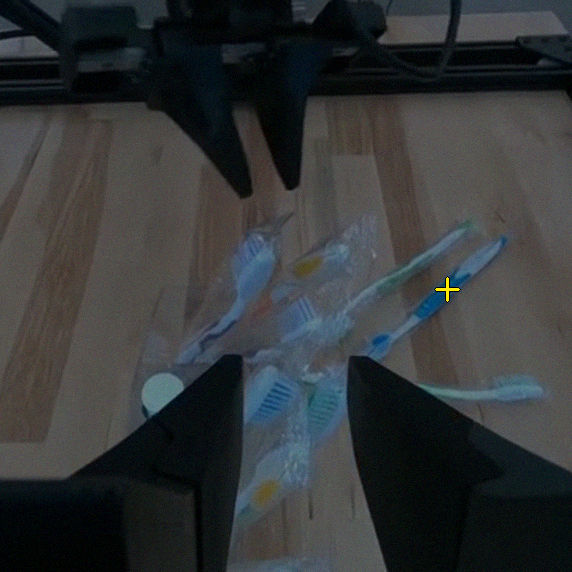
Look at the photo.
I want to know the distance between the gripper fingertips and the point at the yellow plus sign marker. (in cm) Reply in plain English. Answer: Straight-line range from the fingertips to the point at the yellow plus sign marker: 33.2 centimetres.
